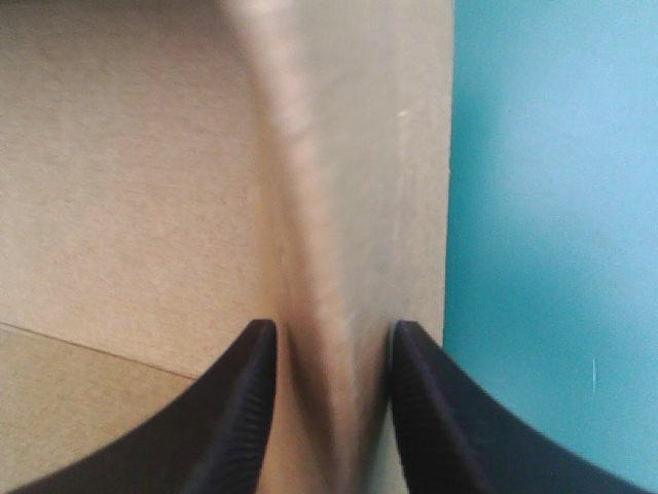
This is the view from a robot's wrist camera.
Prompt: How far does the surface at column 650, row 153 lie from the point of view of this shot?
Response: 18.6 centimeters from the camera.

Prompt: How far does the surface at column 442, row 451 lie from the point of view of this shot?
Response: 7.6 centimeters from the camera.

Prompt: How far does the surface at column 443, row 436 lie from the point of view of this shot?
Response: 7.6 centimeters from the camera.

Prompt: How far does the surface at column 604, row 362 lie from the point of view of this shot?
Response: 19.2 centimeters from the camera.

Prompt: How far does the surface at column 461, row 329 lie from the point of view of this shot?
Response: 21.1 centimeters from the camera.

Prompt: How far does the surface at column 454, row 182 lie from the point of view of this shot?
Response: 21.2 centimeters from the camera.

